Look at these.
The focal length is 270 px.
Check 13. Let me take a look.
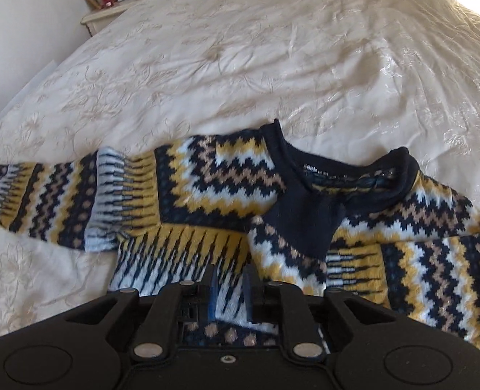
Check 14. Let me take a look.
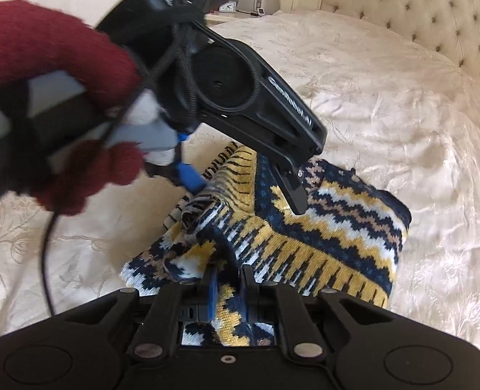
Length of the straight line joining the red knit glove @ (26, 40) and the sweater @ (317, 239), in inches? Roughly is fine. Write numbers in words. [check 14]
nine inches
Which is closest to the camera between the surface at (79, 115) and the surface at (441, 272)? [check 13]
the surface at (441, 272)
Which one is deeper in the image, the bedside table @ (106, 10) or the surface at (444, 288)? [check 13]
the bedside table @ (106, 10)
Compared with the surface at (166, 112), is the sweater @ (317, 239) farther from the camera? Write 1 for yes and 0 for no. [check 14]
1
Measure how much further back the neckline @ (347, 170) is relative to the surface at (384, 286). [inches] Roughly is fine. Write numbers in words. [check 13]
three inches
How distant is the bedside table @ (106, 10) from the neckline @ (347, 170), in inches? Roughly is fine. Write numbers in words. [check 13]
sixty-four inches
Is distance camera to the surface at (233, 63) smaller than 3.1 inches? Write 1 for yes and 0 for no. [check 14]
0
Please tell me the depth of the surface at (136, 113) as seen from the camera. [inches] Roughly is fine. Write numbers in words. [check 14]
five inches
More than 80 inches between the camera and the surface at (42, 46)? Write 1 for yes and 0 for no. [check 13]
0
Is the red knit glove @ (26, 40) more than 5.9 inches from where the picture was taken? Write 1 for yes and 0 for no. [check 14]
0
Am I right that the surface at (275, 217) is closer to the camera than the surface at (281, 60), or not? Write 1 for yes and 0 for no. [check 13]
1
